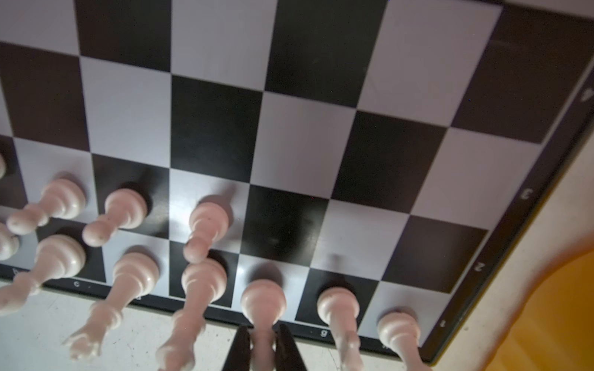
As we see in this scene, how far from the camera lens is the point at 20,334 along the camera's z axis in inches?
5.63

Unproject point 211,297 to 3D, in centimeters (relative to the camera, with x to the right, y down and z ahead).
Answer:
(-3.6, 4.3, 9.6)

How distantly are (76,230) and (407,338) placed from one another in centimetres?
15.3

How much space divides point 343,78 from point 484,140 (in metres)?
0.053

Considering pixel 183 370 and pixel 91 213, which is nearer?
pixel 183 370

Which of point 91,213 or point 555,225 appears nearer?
point 91,213

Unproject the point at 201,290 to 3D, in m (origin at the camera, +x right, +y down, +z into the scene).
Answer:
(-0.039, 0.040, 0.095)

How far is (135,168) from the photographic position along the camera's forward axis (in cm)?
9.0

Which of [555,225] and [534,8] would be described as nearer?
[534,8]

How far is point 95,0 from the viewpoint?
0.071 meters

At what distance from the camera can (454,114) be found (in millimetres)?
92

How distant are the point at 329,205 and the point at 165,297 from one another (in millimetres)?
90

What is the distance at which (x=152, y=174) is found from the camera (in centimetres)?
9.1

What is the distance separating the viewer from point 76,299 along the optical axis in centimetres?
13.4

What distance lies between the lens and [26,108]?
0.261 feet

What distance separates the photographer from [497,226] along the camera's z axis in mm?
108

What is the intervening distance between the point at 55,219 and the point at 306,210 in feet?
0.362

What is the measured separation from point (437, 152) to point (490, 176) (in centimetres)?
2.1

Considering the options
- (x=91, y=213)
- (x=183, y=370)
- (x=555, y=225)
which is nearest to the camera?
(x=183, y=370)

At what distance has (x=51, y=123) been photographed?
0.269 ft

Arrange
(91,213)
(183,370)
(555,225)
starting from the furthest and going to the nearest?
(555,225) > (91,213) > (183,370)

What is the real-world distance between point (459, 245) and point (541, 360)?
6.7cm

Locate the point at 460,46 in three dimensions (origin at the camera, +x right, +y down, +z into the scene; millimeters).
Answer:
(48, -39, 85)
